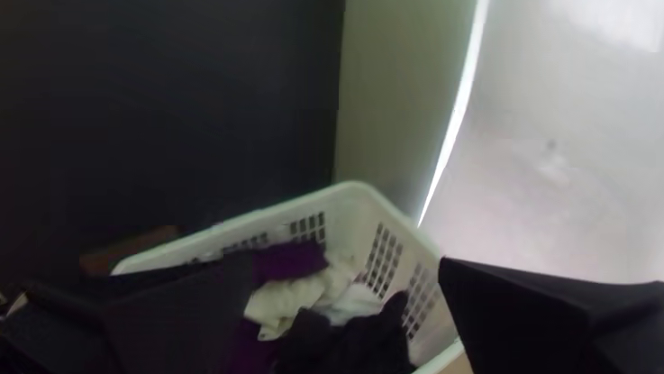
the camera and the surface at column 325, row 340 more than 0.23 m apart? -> Yep
